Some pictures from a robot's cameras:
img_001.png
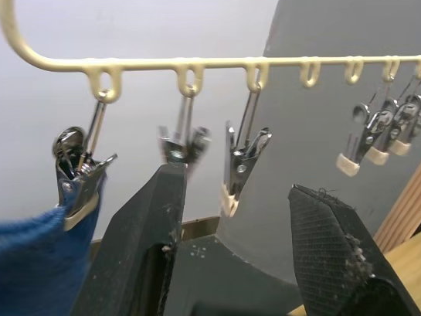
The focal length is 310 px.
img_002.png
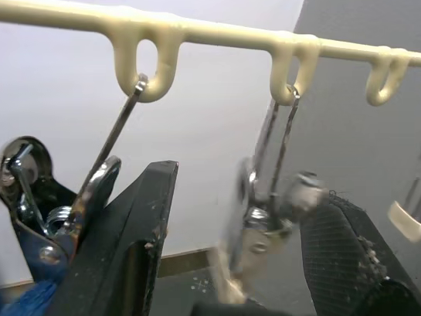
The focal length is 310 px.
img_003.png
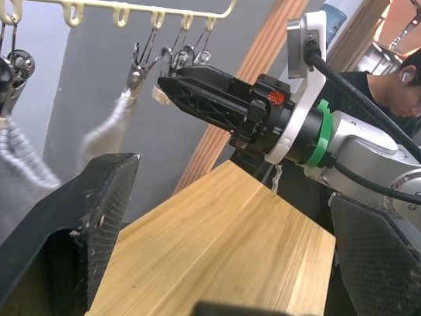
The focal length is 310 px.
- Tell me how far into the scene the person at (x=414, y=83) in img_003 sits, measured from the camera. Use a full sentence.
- The distance from the camera to the person at (x=414, y=83) in img_003 is 83.1 cm.
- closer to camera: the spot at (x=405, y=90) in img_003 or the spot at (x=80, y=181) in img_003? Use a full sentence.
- Of the spot at (x=405, y=90) in img_003 and the spot at (x=80, y=181) in img_003, the shallower in depth is the spot at (x=80, y=181) in img_003.
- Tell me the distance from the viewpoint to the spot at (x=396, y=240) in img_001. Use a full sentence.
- The depth of the spot at (x=396, y=240) in img_001 is 56.0 cm.
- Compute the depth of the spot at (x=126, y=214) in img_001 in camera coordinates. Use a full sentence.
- Seen from the camera, the spot at (x=126, y=214) in img_001 lies at a depth of 7.3 cm.
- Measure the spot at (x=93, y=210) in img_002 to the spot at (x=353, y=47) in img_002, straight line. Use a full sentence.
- Taking depth into account, the spot at (x=93, y=210) in img_002 and the spot at (x=353, y=47) in img_002 are 12.2 cm apart.
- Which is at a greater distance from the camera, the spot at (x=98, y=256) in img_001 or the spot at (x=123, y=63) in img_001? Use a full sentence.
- Of the spot at (x=98, y=256) in img_001 and the spot at (x=123, y=63) in img_001, the more distant from the viewpoint is the spot at (x=123, y=63) in img_001.
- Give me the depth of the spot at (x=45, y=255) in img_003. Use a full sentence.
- The image puts the spot at (x=45, y=255) in img_003 at a depth of 5.7 cm.
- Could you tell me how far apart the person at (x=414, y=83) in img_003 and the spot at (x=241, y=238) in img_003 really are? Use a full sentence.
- The real-world distance between the person at (x=414, y=83) in img_003 and the spot at (x=241, y=238) in img_003 is approximately 71.3 cm.
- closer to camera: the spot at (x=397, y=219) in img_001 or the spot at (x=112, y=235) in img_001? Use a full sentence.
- Comparing the spot at (x=397, y=219) in img_001 with the spot at (x=112, y=235) in img_001, the nearer to the camera is the spot at (x=112, y=235) in img_001.
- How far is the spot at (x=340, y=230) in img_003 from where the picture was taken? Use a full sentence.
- The distance between the lens and the spot at (x=340, y=230) in img_003 is 9.6 cm.
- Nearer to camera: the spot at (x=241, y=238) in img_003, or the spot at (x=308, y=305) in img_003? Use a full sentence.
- The spot at (x=241, y=238) in img_003 and the spot at (x=308, y=305) in img_003 differ in depth, and the closer of them is the spot at (x=308, y=305) in img_003.
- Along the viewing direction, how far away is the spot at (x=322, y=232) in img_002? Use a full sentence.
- The spot at (x=322, y=232) in img_002 sits 8.2 cm from the camera.
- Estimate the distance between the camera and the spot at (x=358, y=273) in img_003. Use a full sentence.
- Measured from the camera, the spot at (x=358, y=273) in img_003 is 8.1 cm away.
